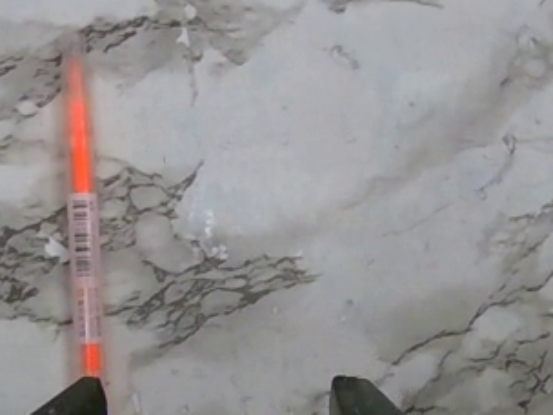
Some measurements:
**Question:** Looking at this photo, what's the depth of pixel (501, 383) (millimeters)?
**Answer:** About 313 mm.

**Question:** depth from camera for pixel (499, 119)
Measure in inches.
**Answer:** Somewhere near 12.9 in.

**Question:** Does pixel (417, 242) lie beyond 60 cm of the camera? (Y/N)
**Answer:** N

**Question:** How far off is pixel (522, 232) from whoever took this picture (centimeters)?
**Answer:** Maybe 32.5 cm.

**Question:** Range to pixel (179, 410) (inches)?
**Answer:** The camera is 10.4 in from pixel (179, 410).

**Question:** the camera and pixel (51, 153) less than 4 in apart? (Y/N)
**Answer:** N

